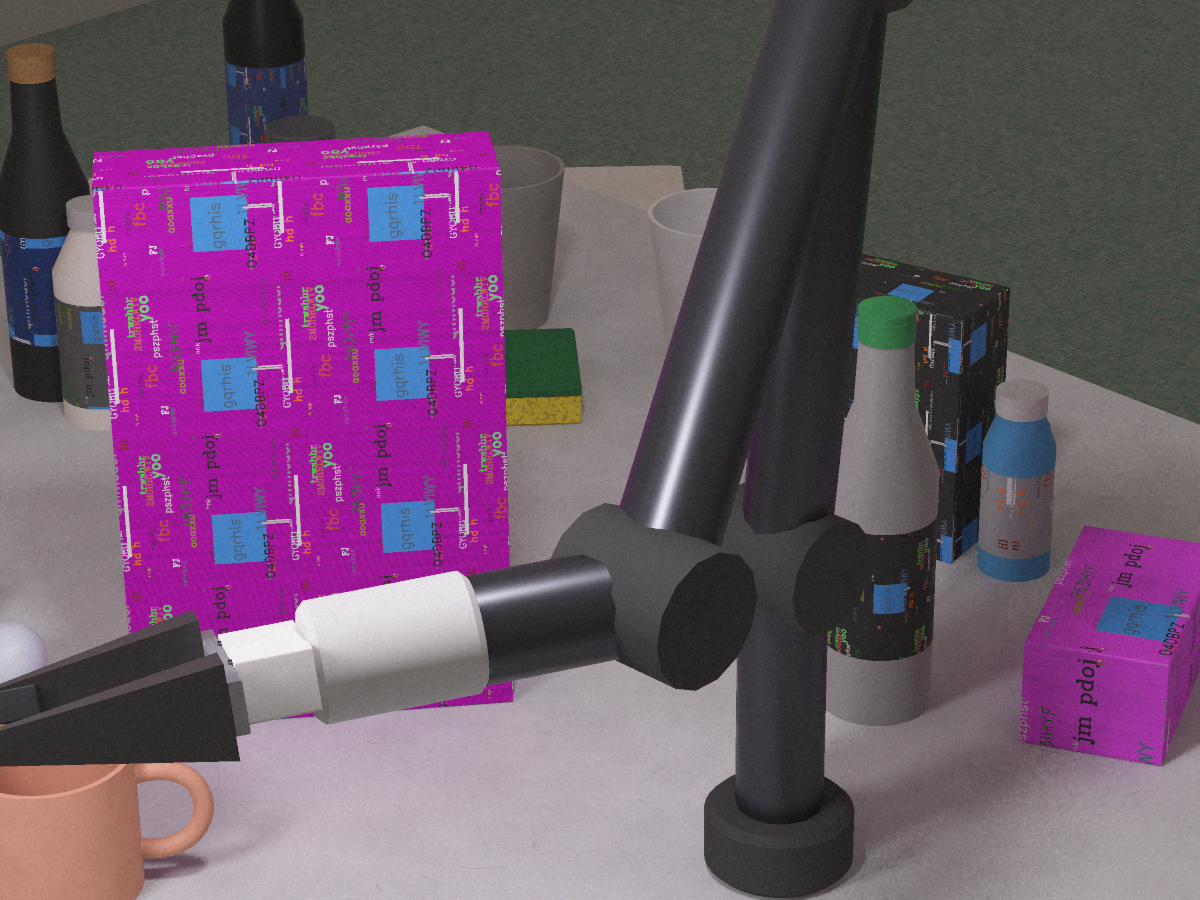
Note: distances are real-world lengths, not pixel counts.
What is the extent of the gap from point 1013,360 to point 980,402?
0.29m

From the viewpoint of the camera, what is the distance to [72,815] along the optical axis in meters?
1.53

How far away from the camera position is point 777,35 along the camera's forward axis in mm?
1378

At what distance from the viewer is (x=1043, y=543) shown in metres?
1.87

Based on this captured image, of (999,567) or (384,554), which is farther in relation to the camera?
(999,567)

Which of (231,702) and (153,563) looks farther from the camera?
(153,563)

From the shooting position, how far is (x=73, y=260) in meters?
2.03

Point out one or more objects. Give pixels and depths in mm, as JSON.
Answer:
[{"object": "box", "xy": [303, 371], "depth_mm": 1651}]

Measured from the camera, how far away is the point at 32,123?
204.1 cm

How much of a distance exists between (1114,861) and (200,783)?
17.89 inches

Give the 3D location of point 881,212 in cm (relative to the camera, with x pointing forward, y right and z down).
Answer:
(472.5, 41.3, -34.8)

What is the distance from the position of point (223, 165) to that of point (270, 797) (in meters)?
0.33

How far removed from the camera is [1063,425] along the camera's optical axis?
206.3 cm

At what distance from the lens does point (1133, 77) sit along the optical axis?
206.90 inches

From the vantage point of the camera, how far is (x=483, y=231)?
163.1 centimetres

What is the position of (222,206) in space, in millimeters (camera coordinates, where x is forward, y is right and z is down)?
(1607, -188, -121)

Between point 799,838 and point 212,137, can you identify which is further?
point 212,137

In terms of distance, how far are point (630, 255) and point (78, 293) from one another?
1.520 ft
